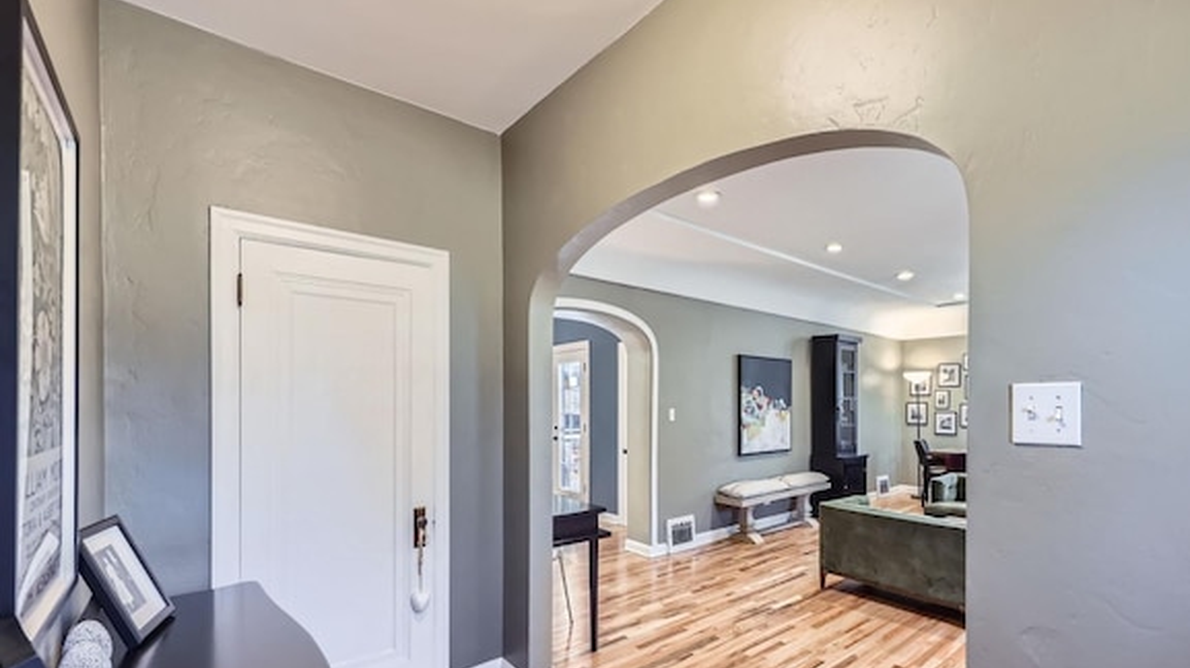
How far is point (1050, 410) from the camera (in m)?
1.071
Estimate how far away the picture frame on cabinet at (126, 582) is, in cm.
135.6
